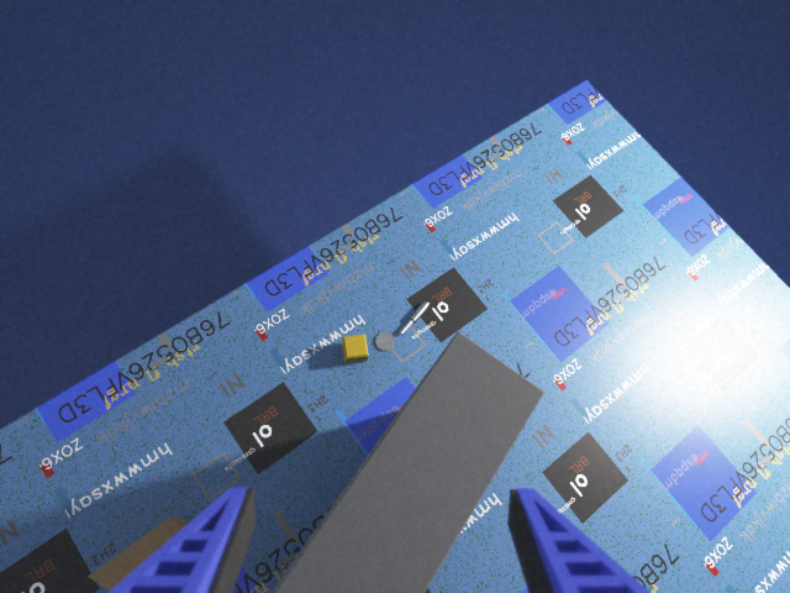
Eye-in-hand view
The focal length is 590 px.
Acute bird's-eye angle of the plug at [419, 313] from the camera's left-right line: 51 degrees
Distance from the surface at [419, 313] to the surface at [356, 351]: 77 millimeters
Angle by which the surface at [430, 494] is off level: 0 degrees
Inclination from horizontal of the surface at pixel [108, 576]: 60 degrees
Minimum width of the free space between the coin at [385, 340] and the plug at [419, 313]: 7 millimeters
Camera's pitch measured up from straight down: 23 degrees
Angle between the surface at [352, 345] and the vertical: 89 degrees
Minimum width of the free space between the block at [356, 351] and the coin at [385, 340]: 11 millimeters
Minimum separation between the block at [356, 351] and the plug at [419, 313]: 35 millimeters
